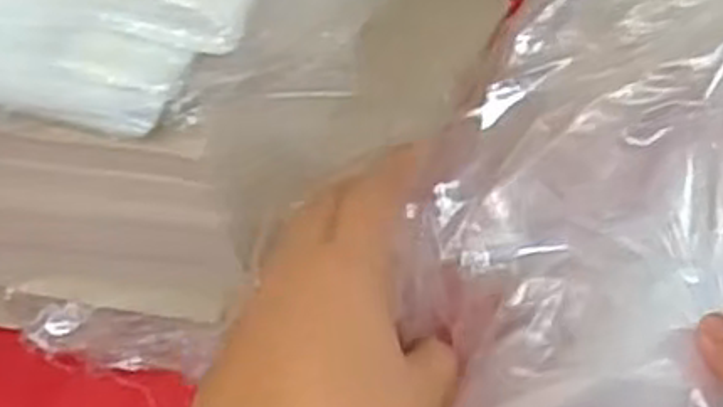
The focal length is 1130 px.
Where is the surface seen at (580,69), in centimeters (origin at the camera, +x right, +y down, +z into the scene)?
(9.4, -5.8, 47.9)

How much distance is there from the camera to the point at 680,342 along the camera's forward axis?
44.0 centimetres

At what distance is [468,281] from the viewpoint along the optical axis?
19.02 inches

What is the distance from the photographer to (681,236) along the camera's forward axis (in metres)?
0.460

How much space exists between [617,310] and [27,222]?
25.0cm

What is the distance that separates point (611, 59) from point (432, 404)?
0.573 ft

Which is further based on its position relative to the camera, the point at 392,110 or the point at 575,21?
the point at 392,110

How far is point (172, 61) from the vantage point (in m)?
0.441

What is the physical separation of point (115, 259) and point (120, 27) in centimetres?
11.5

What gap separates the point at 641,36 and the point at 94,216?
242 mm

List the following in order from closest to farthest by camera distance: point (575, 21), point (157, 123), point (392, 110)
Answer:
point (157, 123) < point (575, 21) < point (392, 110)

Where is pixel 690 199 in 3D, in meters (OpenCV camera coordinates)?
(0.136, -0.002, 0.457)

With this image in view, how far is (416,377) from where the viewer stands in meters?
0.395

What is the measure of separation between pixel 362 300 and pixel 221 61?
120 millimetres

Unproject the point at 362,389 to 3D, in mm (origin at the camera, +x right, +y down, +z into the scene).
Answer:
(1, 60, 369)

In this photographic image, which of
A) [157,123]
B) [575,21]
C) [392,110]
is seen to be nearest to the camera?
[157,123]

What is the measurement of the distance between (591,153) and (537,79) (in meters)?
0.040

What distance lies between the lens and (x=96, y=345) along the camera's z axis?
519mm

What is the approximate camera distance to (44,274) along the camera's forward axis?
526mm

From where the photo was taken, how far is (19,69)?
1.487 feet

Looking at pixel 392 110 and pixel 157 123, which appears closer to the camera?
pixel 157 123

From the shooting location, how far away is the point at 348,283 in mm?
388
